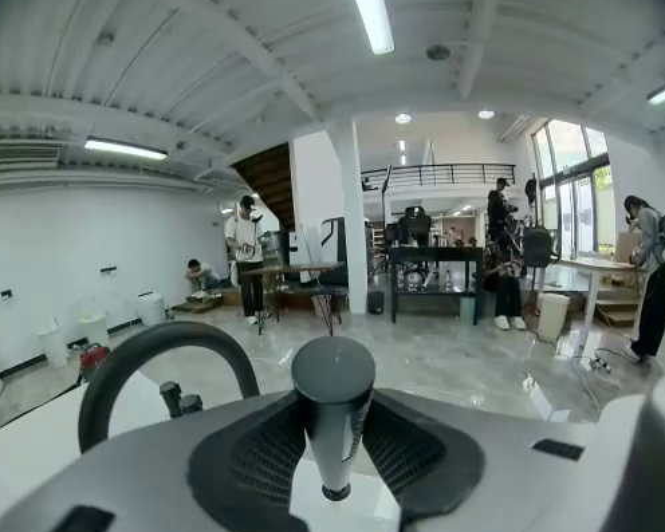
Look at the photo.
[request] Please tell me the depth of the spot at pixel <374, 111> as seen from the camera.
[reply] Roughly 2.395 meters.
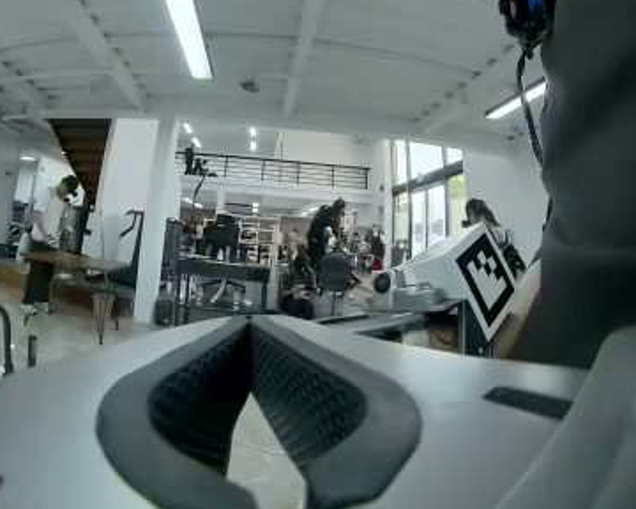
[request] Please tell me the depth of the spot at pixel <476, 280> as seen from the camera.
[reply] Roughly 0.196 meters.
